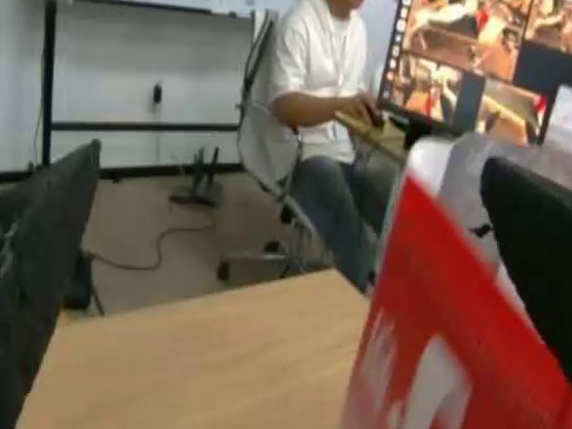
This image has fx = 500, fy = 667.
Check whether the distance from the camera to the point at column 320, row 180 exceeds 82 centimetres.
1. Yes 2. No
1.

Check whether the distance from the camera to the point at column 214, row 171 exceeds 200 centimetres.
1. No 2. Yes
2.

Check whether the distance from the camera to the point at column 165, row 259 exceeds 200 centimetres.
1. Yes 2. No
1.

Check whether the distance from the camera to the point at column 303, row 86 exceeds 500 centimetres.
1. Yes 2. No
2.

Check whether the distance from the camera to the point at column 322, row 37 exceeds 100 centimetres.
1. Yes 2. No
1.

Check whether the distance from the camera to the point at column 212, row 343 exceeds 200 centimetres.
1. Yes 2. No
2.

